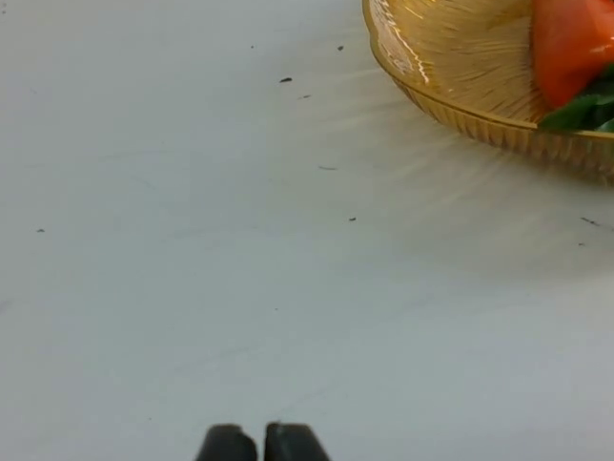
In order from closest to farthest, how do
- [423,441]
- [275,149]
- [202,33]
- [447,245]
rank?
[423,441] → [447,245] → [275,149] → [202,33]

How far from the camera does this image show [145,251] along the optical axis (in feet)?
1.140

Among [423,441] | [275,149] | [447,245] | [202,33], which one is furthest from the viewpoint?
[202,33]

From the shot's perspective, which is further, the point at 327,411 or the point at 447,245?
the point at 447,245

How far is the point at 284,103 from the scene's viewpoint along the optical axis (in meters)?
0.421

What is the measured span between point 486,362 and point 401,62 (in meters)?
0.154

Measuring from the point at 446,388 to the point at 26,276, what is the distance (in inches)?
6.88

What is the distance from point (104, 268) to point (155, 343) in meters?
0.051

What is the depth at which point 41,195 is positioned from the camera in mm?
386

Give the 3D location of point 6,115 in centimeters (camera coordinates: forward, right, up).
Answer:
(44.5, -15.7, 6.0)

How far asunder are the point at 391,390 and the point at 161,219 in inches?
5.29

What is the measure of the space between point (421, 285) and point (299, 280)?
4.5 centimetres

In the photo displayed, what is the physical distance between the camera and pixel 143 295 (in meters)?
0.326

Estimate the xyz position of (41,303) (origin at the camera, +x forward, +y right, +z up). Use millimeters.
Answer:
(330, -104, -28)

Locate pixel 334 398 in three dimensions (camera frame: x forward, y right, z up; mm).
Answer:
(278, 9, -54)

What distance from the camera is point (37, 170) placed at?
40.3cm

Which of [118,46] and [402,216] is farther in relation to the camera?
[118,46]

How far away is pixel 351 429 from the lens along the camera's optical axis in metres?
0.268

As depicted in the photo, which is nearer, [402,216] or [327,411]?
[327,411]

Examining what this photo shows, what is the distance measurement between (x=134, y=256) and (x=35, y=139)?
11.7 cm

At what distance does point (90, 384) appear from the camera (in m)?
0.294

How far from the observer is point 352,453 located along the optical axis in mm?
261

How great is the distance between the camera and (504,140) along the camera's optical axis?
13.45 inches
